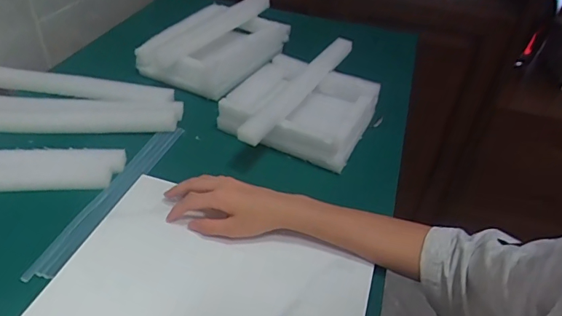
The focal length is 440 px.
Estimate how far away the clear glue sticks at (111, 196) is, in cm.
53.5
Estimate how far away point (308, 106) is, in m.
0.63
